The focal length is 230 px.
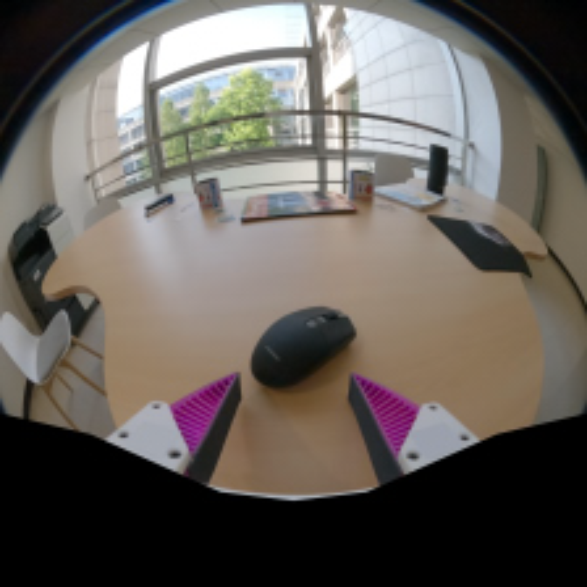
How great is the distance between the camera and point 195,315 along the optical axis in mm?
275

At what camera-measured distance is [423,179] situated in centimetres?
92.2

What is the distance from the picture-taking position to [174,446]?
0.065m

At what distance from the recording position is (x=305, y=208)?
523 millimetres

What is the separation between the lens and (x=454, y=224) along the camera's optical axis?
47.1cm

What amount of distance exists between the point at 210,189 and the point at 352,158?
1.567 meters

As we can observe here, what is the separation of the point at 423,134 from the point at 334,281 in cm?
224.1

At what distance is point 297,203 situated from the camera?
557 millimetres

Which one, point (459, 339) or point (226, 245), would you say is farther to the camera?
point (226, 245)

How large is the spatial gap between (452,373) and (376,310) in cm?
12.1

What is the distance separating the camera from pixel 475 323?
23.0 cm

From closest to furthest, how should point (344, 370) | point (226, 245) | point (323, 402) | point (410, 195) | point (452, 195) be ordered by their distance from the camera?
point (323, 402)
point (344, 370)
point (226, 245)
point (410, 195)
point (452, 195)

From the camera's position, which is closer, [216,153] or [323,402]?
[323,402]

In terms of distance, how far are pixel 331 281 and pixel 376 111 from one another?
211.9cm

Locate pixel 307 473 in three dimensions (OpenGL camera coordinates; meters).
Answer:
(0.011, -0.139, -0.135)

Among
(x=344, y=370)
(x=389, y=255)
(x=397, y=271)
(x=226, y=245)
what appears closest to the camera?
(x=344, y=370)

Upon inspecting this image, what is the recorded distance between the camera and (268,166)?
5.637 feet

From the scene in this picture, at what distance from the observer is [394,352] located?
8.55 inches

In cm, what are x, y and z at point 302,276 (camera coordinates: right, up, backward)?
(1.3, 2.3, -32.5)

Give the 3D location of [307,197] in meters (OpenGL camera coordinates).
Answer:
(0.039, 0.260, -0.592)

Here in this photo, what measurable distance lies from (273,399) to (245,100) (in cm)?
207.1

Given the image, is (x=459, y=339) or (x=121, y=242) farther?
(x=121, y=242)

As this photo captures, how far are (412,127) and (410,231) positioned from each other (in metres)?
1.879
